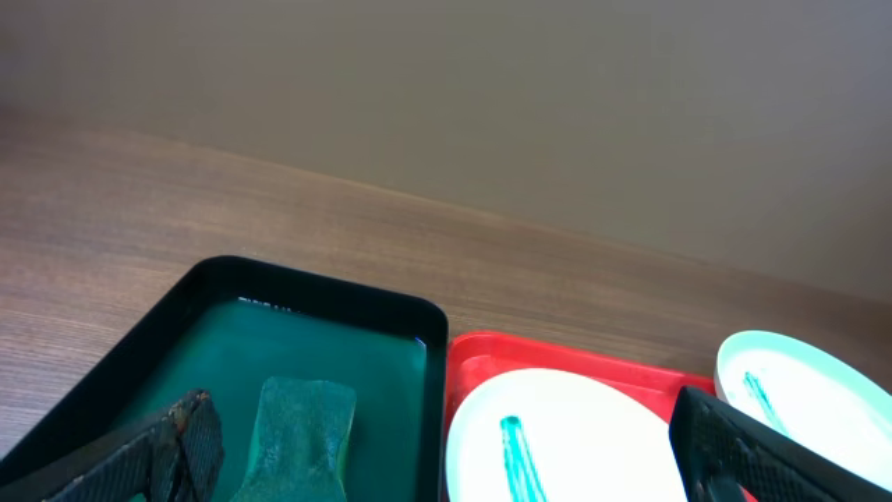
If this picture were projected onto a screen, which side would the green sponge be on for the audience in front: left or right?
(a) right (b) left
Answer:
(b)
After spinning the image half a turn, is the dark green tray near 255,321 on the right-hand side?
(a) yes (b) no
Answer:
(a)
